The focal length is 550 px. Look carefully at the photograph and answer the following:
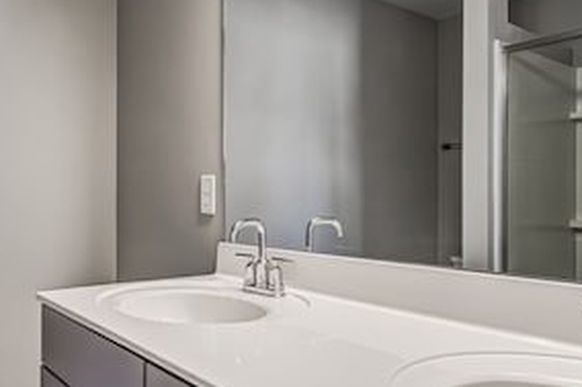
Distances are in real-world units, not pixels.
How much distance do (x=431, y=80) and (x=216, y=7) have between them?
871mm

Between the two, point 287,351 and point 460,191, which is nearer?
point 287,351

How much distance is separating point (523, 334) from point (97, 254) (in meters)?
1.78

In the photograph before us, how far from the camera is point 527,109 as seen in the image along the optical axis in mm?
1025

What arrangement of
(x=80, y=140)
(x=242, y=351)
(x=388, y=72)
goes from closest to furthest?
(x=242, y=351) → (x=388, y=72) → (x=80, y=140)

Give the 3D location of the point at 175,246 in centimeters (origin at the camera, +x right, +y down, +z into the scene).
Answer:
(-42, 19, 195)

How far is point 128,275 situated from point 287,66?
1.16m

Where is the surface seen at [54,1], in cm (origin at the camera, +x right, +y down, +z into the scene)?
(-94, -76, 214)

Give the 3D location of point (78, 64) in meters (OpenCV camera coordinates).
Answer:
(-0.87, -0.52, 2.20)

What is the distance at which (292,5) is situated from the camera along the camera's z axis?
157cm

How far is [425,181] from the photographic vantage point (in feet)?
3.94

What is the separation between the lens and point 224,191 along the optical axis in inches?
67.7

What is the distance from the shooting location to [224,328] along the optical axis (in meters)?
0.99

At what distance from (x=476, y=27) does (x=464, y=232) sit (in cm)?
41

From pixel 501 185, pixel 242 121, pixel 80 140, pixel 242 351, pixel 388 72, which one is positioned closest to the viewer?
pixel 242 351

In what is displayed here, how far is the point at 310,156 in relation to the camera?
5.04 ft

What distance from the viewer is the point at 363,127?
1364mm

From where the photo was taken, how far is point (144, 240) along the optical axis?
2121 millimetres

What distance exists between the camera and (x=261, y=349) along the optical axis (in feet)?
2.81

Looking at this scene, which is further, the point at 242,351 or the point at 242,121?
the point at 242,121

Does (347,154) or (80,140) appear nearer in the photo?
(347,154)

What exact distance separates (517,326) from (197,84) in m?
1.28

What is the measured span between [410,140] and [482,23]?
273mm
